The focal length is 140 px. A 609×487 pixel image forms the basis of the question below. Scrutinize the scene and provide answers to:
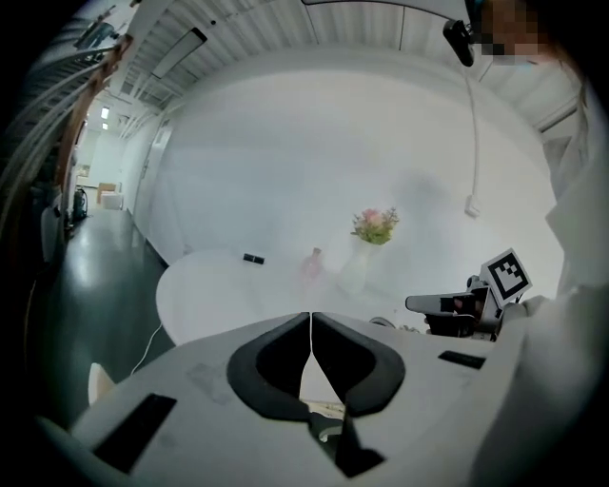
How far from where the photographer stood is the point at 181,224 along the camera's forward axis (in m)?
1.030

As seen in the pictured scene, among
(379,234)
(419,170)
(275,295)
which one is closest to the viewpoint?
(275,295)

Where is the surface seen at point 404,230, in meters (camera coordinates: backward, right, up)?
(-0.596, 0.455, 0.060)

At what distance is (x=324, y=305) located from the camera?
0.376 meters

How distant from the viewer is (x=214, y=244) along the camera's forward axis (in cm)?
91.3

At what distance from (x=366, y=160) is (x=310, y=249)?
53.4 centimetres

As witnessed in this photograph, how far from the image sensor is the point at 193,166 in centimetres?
97.2

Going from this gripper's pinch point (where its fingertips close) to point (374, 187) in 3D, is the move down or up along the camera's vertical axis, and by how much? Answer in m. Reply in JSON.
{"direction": "up", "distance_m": 0.319}

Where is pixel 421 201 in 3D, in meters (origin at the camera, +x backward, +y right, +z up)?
(-0.565, 0.540, 0.201)

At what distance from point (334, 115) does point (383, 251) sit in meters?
0.791

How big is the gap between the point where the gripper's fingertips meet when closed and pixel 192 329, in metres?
0.205

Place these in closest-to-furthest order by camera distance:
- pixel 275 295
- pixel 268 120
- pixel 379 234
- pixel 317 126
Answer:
1. pixel 275 295
2. pixel 379 234
3. pixel 317 126
4. pixel 268 120

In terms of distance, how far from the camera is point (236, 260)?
17.66 inches

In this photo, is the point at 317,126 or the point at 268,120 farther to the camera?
the point at 268,120

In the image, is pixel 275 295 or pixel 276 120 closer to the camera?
pixel 275 295

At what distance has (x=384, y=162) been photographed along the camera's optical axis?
0.600 metres

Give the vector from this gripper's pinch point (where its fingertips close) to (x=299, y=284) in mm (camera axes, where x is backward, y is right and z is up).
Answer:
(-342, -34, -81)

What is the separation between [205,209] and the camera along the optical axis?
0.931 meters

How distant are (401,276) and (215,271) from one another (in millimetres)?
749

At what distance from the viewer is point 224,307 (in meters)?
0.240

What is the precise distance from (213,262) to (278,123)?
901 millimetres

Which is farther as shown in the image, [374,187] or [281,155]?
[281,155]

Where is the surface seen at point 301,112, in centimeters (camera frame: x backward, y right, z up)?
(-69.9, -3.8, 80.1)

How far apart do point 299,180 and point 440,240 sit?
77.3 cm

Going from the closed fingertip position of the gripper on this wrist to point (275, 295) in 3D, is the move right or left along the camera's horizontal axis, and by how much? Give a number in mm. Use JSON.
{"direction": "left", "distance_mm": 89}

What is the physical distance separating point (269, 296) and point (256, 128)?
3.412 ft

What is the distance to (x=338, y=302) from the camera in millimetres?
415
